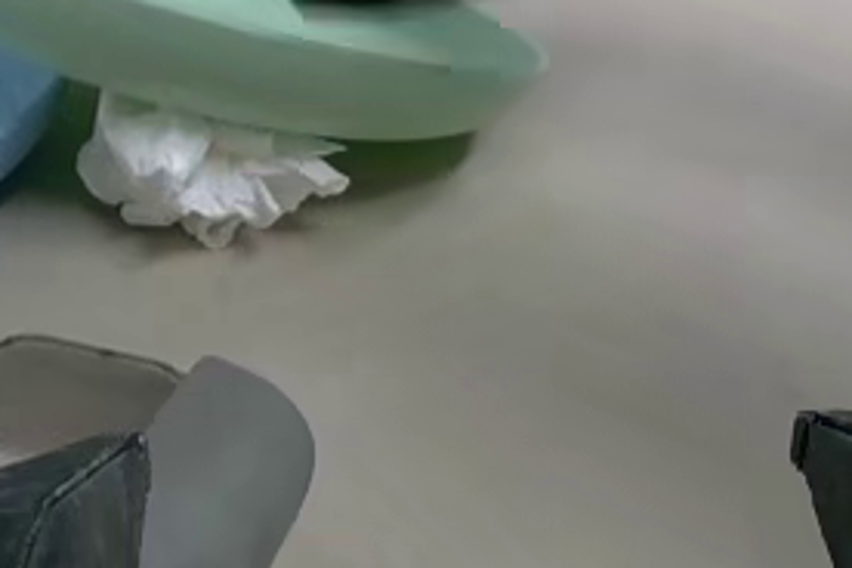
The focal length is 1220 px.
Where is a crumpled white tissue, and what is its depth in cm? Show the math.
Pixel: (205, 168)
Opposite edges: (78, 152), (304, 202)
Size in pixels = √((304 - 78)² + (202 - 152)²) = 231 px
Actual size ≈ 5.2 cm
Distance = focal length × actual size / size in pixels = 1220 × 5.2 / 231 = 27.5 cm
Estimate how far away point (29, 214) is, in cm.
27.9
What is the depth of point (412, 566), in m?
0.19
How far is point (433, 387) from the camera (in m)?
0.23
